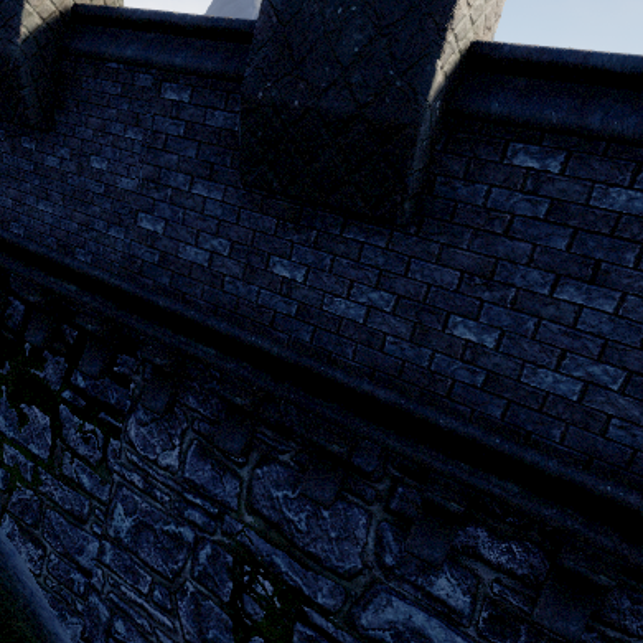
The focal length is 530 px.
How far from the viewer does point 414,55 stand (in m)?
3.30

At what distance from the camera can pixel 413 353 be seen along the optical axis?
4.04m

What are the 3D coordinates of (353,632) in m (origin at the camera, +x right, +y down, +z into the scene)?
(0.27, 2.90, 5.05)

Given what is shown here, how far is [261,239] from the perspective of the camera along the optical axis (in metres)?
4.43

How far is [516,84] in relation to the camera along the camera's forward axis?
3623 mm

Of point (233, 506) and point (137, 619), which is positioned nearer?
point (233, 506)

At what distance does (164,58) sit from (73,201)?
1.78m

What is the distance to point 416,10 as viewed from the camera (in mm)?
3264

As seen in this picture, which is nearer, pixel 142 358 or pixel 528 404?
pixel 528 404

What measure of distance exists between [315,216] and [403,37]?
4.60ft

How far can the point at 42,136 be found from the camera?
5.33m

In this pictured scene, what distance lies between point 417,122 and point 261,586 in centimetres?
462

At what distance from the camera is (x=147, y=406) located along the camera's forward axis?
552 centimetres

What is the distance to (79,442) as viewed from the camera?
629 cm

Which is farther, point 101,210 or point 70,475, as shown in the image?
point 70,475

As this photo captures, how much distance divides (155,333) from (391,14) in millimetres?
3388

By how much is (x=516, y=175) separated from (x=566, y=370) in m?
1.31

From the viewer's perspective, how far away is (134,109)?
481 cm

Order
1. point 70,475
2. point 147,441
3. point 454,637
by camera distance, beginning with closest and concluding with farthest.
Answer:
point 454,637 < point 147,441 < point 70,475

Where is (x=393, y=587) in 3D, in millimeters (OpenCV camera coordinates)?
(603, 2365, 4854)

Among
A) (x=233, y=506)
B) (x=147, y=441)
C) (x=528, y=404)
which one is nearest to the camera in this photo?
(x=528, y=404)

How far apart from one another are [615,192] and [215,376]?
12.2ft

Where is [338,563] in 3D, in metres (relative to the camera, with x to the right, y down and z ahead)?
(0.13, 2.26, 5.04)
